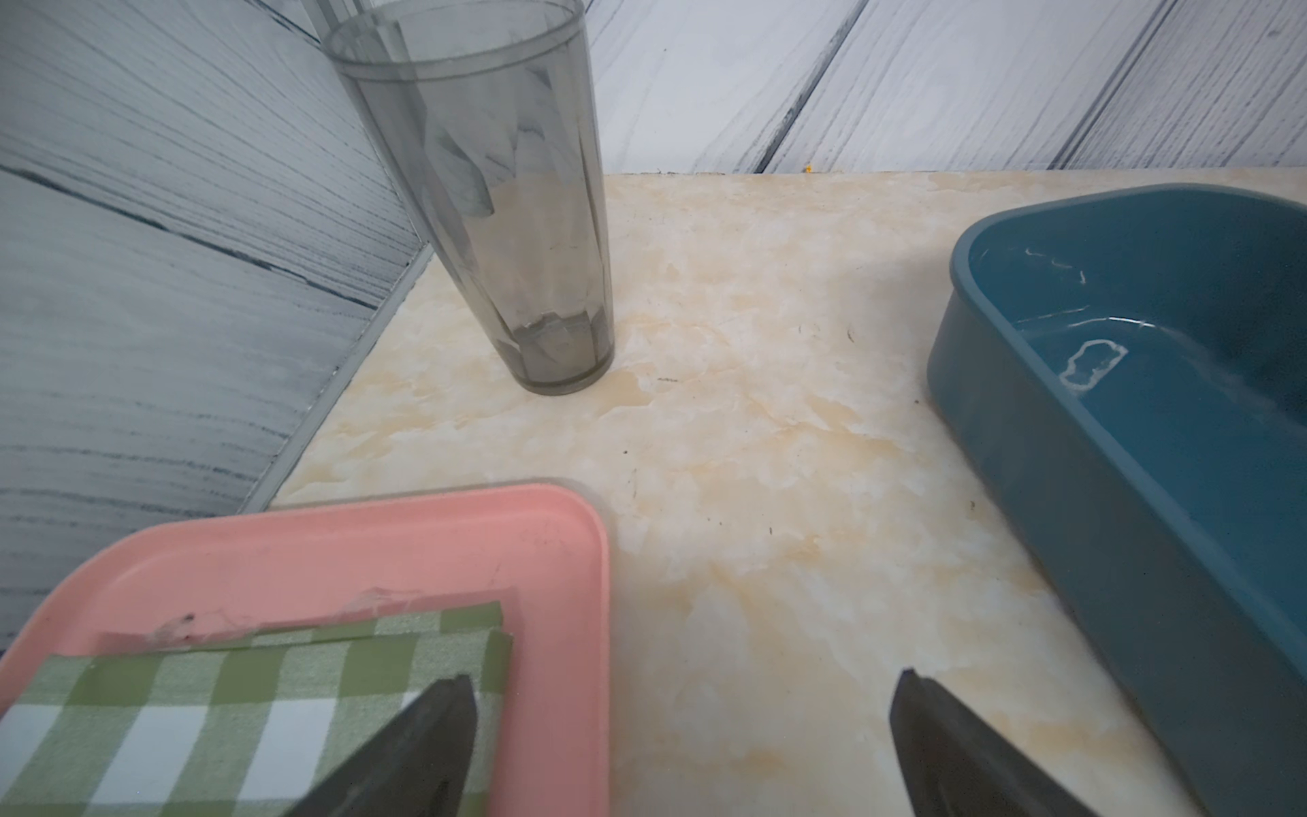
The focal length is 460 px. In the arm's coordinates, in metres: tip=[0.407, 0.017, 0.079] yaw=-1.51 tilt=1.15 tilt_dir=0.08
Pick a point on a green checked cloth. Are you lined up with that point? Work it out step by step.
Green checked cloth: at (211, 730)
Where the gripper would land if lowered straight down: (674, 735)
Error right in the picture ≈ -0.143 m
Error up in the picture ≈ 0.000 m
Picture right, in the arm's axes = (cos(yaw), sin(yaw)) = (cos(-1.51), sin(-1.51)) = (0.061, -0.998)
Picture up, in the arm's axes = (-sin(yaw), cos(yaw)) = (0.998, 0.061)
Move = error right · picture right + error up · picture up = -0.143 · (0.061, -0.998) + 0.000 · (0.998, 0.061) = (-0.009, 0.143) m
Goal = tip + move = (0.407, 0.017) + (-0.009, 0.143) = (0.398, 0.160) m
Length of the move = √((-0.009)² + 0.143²) = 0.143 m
Lined up (within 0.02 m)? 0.143 ≥ 0.02, so no
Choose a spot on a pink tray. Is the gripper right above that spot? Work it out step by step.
Pink tray: at (201, 580)
Where the gripper would land if lowered straight down: (674, 735)
Error right in the picture ≈ -0.191 m
Error up in the picture ≈ 0.051 m
Picture right, in the arm's axes = (cos(yaw), sin(yaw)) = (cos(-1.51), sin(-1.51)) = (0.061, -0.998)
Picture up, in the arm's axes = (-sin(yaw), cos(yaw)) = (0.998, 0.061)
Move = error right · picture right + error up · picture up = -0.191 · (0.061, -0.998) + 0.051 · (0.998, 0.061) = (0.039, 0.194) m
Goal = tip + move = (0.407, 0.017) + (0.039, 0.194) = (0.446, 0.211) m
Length of the move = √(0.039² + 0.194²) = 0.198 m
Lined up (within 0.02 m)? 0.198 ≥ 0.02, so no
